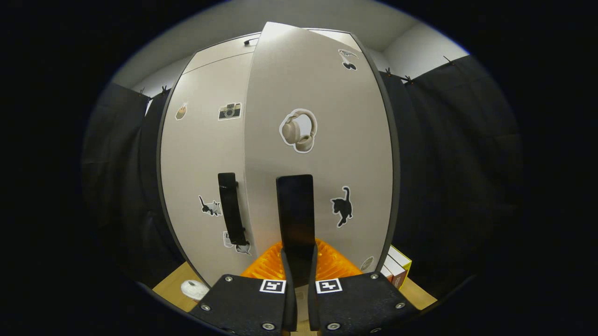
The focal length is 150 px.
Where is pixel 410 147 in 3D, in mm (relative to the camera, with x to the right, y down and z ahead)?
(302, -74, 324)

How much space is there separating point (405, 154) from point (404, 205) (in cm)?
15.6

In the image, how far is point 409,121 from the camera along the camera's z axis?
32.2cm

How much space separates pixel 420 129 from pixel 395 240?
37.4 cm

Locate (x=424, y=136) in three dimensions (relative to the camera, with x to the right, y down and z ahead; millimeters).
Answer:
(357, -113, 308)

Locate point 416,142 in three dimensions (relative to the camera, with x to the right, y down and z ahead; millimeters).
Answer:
(334, -96, 324)

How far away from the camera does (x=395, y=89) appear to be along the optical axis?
32.0 cm

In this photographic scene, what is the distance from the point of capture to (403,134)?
0.323 m

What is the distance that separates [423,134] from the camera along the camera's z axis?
1.011 feet

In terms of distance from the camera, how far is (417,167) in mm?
326

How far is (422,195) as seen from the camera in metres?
0.319

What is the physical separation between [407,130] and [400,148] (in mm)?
69

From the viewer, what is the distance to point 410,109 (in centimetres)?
32.3

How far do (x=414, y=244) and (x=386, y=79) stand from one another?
58.8cm

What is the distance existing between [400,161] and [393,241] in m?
0.256

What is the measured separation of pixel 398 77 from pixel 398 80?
1.8 cm

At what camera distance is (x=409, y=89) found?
1.061ft

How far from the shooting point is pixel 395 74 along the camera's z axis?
321 millimetres
